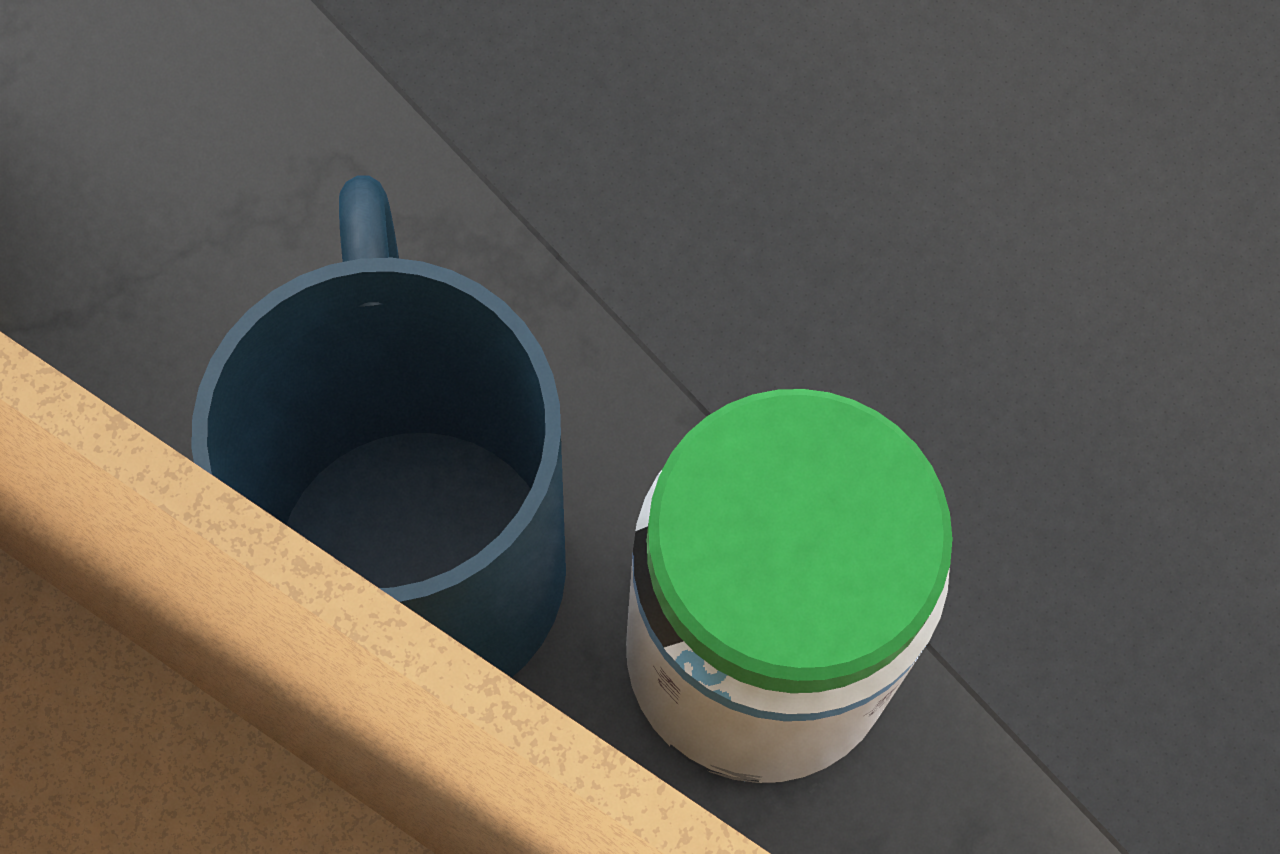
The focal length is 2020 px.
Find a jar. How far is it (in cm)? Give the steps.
Pixel: (783, 582)
Opposite edges: (631, 571), (944, 602)
Span in the image = √((944 - 631)² + (602 - 571)²) = 315 px
Physical span ≈ 6.2 cm
Depth = focal length × physical span / span in the image = 2020 × 6.2 / 315 = 39.8 cm
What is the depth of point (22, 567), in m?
0.483
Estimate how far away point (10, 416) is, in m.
0.276
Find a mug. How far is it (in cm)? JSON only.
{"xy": [400, 434], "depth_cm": 49.5}
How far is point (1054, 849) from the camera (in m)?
0.469
